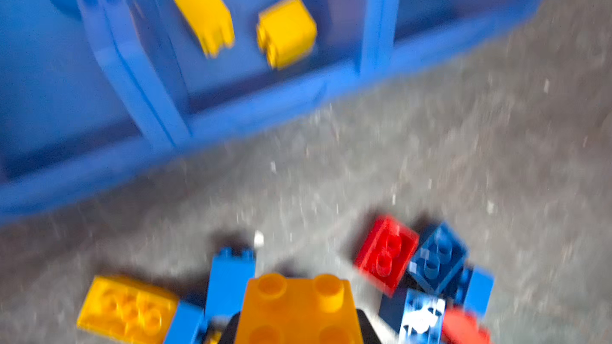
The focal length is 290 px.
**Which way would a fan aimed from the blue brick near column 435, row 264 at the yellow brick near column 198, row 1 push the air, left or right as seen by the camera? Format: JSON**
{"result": "left"}

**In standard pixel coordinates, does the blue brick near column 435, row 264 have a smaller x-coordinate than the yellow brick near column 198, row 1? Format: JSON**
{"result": "no"}

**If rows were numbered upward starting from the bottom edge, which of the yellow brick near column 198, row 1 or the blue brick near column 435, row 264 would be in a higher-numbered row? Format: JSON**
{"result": "the yellow brick"}

